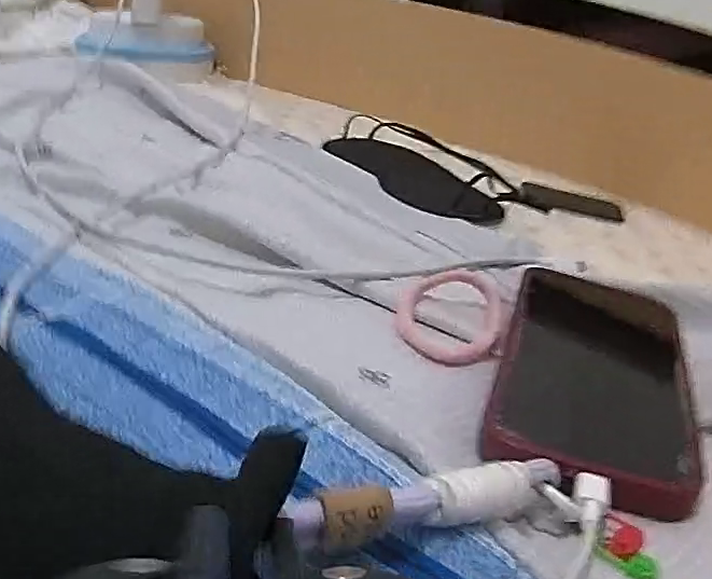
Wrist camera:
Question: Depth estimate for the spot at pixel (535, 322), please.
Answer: 31.2cm

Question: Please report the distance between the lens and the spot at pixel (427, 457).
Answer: 23.1cm

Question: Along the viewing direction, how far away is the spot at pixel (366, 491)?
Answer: 17.6cm

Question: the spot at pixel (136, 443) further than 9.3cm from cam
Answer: yep

